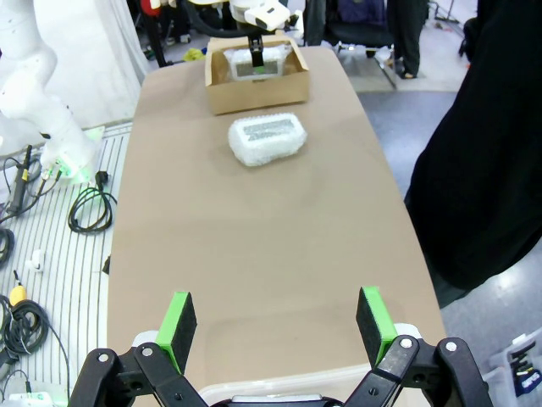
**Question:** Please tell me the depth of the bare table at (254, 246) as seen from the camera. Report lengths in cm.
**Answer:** About 55.7cm

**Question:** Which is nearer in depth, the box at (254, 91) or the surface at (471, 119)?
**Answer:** The surface at (471, 119)

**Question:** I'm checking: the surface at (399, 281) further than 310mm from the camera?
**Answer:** Yes

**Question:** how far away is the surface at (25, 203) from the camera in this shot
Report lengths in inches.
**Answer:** About 31.6in

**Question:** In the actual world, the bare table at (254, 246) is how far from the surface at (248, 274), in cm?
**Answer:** About 5.4cm

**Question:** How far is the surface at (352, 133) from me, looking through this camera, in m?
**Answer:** About 0.688m

